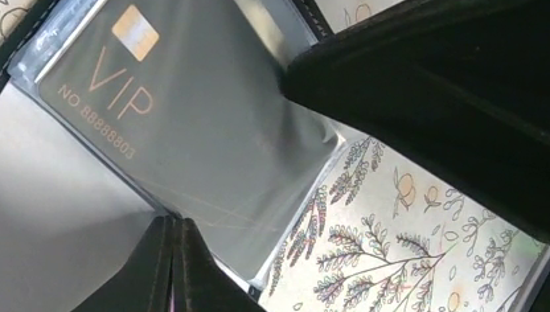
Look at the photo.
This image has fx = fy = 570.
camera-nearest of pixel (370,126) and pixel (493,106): pixel (493,106)
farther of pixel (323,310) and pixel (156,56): pixel (323,310)
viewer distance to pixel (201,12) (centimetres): 15
